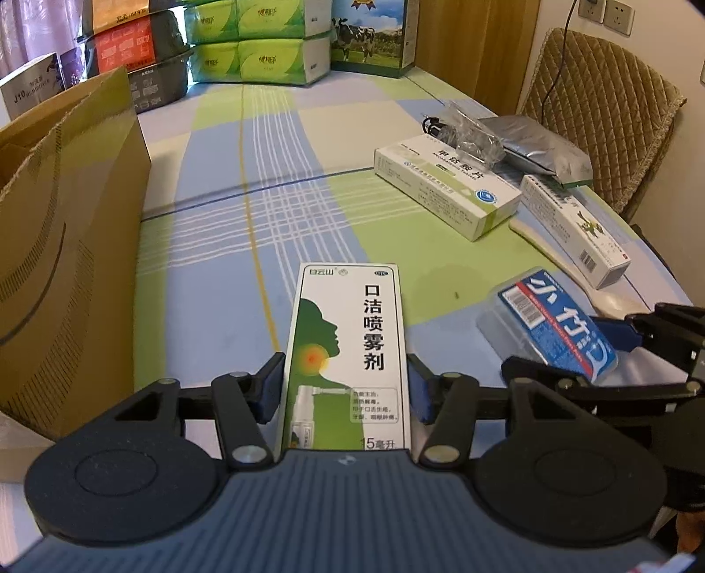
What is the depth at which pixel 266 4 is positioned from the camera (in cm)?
36.3

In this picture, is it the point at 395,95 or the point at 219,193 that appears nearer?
the point at 219,193

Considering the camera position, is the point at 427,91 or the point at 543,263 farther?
the point at 427,91

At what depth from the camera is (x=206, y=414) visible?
93 mm

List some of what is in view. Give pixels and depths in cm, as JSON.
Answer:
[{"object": "checked tablecloth", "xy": [264, 185], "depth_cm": 28.6}, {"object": "floss case", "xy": [542, 308], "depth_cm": 16.1}, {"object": "green-and-white mouth spray box", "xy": [348, 335], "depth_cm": 14.9}]

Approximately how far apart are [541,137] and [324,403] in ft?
1.042

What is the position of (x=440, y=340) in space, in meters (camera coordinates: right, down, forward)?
(0.056, 0.035, 0.186)

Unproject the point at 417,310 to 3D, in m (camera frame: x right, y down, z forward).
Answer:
(0.045, 0.019, 0.201)

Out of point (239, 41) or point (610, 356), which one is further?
point (239, 41)

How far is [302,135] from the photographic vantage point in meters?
0.350

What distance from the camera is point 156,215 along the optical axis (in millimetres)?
261

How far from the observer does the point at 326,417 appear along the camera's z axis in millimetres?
123

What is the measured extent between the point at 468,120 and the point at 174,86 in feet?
1.580

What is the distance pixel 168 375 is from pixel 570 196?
35.4cm

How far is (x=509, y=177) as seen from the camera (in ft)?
1.021

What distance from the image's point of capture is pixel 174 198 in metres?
0.276

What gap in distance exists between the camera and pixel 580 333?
0.148 m

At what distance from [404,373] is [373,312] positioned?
35mm
